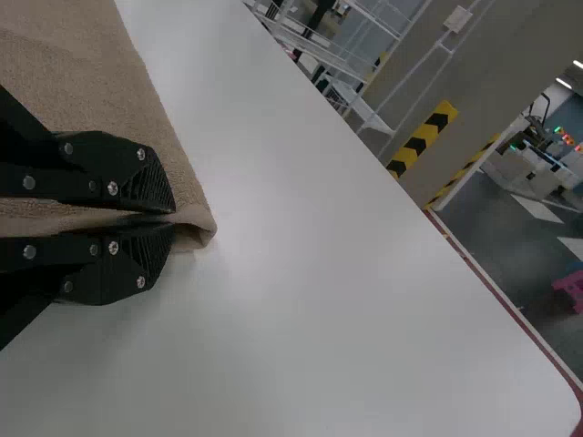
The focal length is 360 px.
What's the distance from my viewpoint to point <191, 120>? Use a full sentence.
From where the picture was taken, point <191, 120> is about 0.342 metres away.
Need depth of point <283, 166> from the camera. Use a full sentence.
The distance from the camera to point <283, 166> is 0.374 metres.
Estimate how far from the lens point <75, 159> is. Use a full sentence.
Measured from the camera, point <75, 159> is 0.122 metres away.
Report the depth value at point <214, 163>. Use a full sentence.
Point <214, 163> lies at roughly 0.309 metres from the camera.
